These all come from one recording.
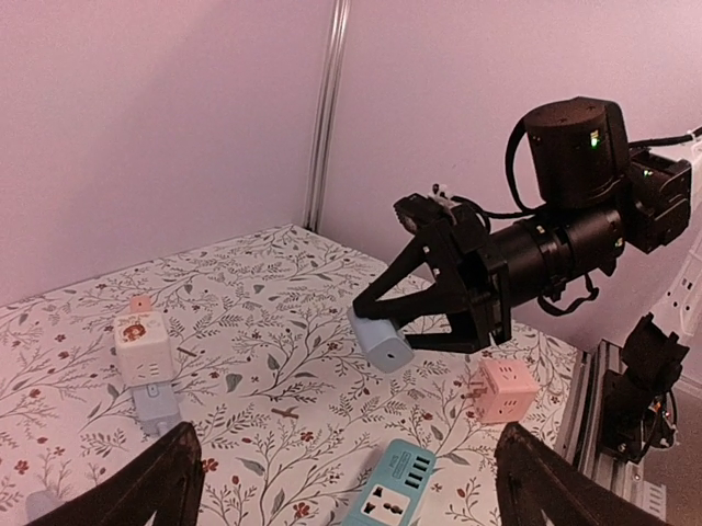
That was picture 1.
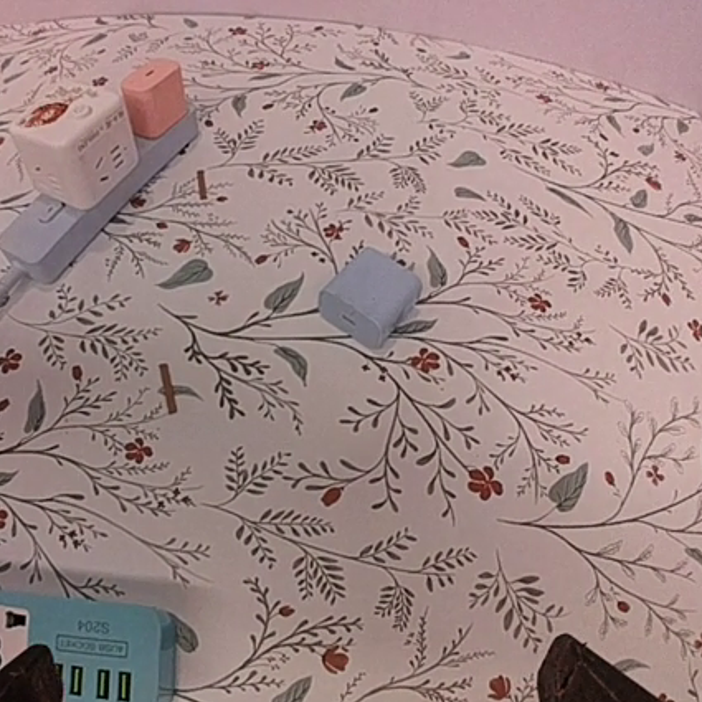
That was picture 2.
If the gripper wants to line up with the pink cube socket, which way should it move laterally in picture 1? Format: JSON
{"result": "right"}
